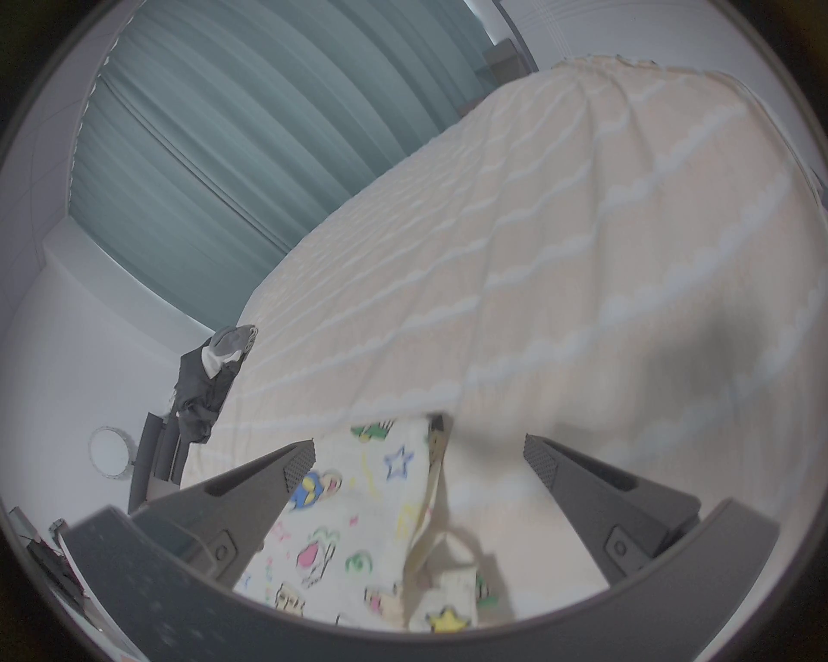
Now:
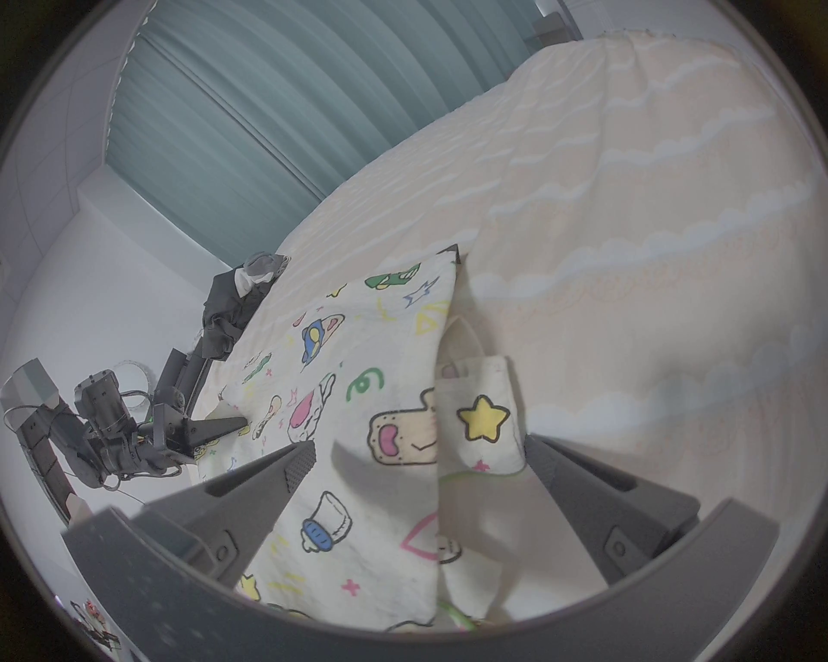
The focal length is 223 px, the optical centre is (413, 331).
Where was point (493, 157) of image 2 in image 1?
[463, 255]
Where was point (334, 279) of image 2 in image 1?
[306, 398]
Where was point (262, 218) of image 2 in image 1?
[227, 272]
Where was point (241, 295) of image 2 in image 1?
[211, 376]
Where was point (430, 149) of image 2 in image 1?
[390, 215]
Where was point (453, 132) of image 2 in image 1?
[413, 192]
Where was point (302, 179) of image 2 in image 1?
[263, 232]
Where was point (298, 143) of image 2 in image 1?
[256, 196]
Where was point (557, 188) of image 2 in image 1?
[548, 347]
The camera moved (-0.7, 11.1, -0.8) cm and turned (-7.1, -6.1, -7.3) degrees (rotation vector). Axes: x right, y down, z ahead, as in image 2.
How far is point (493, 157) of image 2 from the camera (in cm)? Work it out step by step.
In image 1: (463, 255)
Lens distortion: too large to triangulate
Depth ≈ 22.2 cm
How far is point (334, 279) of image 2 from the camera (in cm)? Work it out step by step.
In image 1: (306, 398)
Lens distortion: too large to triangulate
Depth ≈ 30.6 cm
